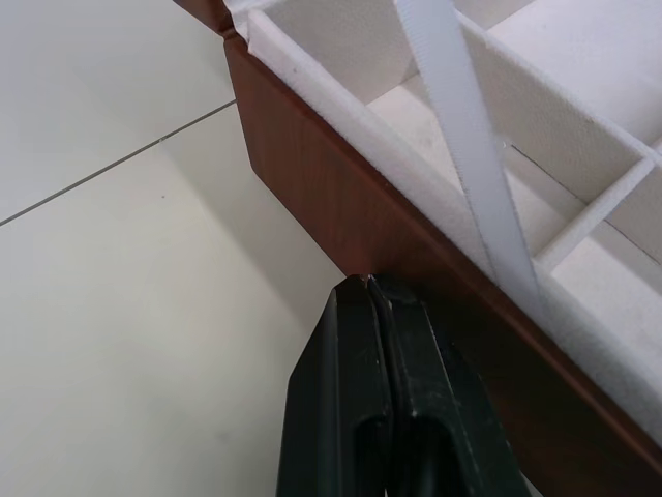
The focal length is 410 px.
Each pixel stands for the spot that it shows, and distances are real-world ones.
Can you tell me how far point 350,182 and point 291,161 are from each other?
0.025 meters

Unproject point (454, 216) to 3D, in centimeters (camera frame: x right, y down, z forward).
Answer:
(2.1, -0.5, 6.9)

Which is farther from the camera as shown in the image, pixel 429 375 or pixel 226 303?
pixel 226 303

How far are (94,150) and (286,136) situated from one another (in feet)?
0.316

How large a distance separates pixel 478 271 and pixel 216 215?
99 mm

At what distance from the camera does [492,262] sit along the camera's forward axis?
0.067 m

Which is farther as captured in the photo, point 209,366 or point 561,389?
point 209,366

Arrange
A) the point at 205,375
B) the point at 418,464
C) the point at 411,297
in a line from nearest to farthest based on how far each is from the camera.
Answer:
1. the point at 418,464
2. the point at 411,297
3. the point at 205,375

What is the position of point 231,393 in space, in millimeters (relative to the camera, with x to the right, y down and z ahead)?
(-29, 42, 117)

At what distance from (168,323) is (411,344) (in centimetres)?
8.7

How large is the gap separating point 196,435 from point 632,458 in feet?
0.327

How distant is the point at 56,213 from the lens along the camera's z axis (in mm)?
143

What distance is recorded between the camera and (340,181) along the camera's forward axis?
0.295 feet

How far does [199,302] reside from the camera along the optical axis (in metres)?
0.129

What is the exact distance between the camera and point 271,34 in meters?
0.088

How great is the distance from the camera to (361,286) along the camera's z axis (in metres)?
0.085

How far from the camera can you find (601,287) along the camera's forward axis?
0.446 feet

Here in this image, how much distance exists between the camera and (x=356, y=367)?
2.43 inches

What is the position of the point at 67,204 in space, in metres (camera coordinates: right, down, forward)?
(-0.094, -0.015, 0.144)

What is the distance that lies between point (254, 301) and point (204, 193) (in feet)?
0.151

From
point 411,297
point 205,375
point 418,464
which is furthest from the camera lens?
point 205,375

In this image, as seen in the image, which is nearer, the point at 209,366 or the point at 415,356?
the point at 415,356

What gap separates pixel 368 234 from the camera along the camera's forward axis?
0.303ft
